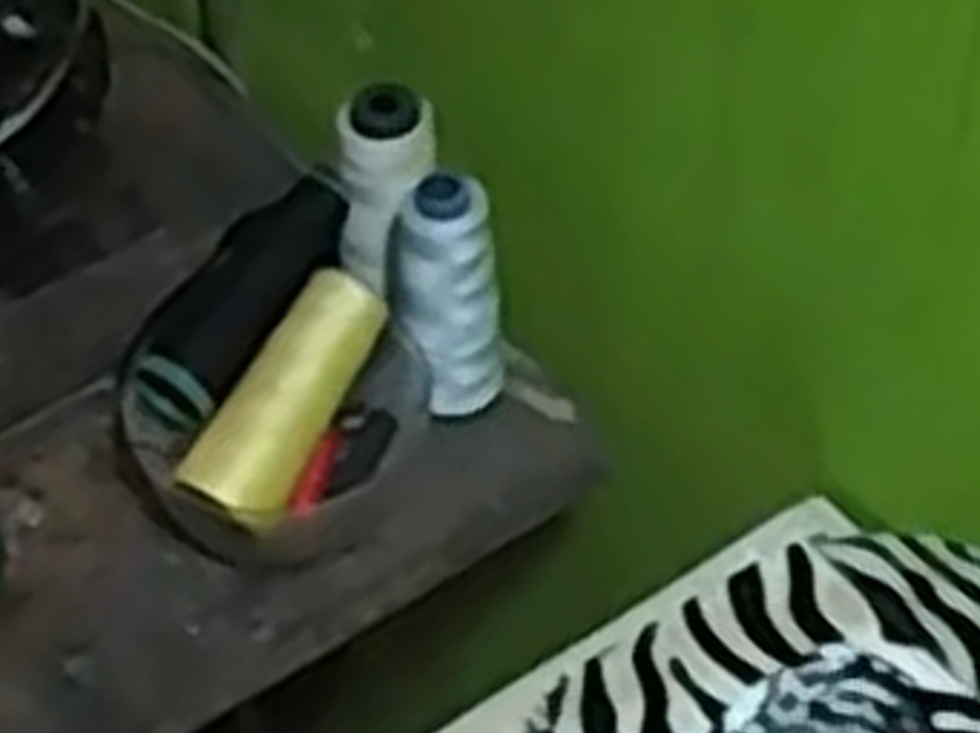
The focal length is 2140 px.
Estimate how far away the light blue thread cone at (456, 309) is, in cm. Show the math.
Edges: (436, 168), (457, 419)
True size: about 10.6 cm
Size in the image = sqrt((457 - 436)^2 + (419 - 168)^2) = 252 px
Distance = focal length * true size / size in the image = 2140 * 10.6 / 252 = 90.0 cm
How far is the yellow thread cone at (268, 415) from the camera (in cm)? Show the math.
Edges: (365, 284), (221, 512)
True size: about 10.9 cm
Size in the image = sqrt((365 - 221)^2 + (512 - 284)^2) = 270 px
Distance = focal length * true size / size in the image = 2140 * 10.9 / 270 = 86.4 cm
